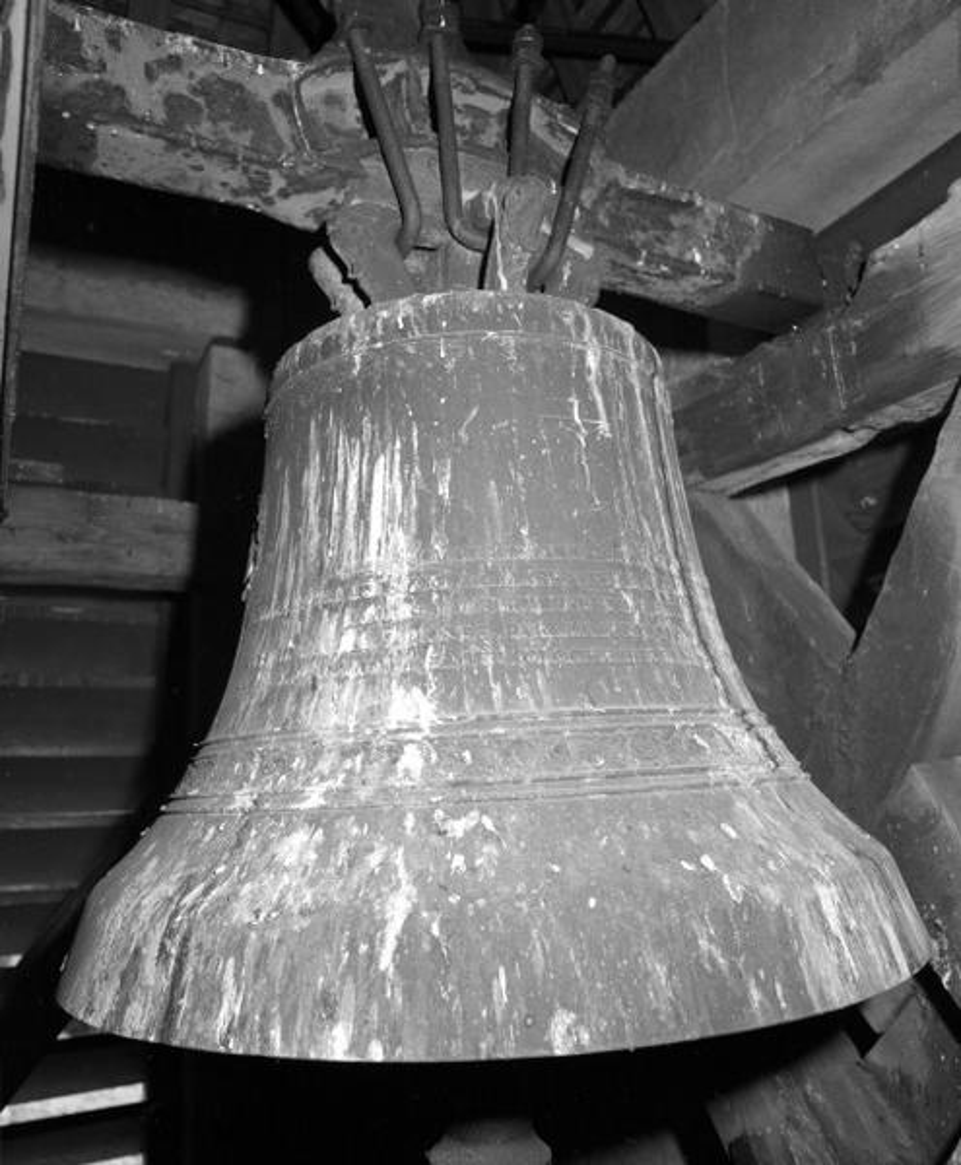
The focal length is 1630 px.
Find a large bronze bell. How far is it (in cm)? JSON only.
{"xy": [480, 734], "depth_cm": 168.8}
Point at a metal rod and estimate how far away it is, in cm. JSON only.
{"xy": [575, 171], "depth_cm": 216.3}
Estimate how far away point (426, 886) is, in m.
1.55
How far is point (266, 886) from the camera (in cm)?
160.0
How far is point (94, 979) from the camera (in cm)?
165.7
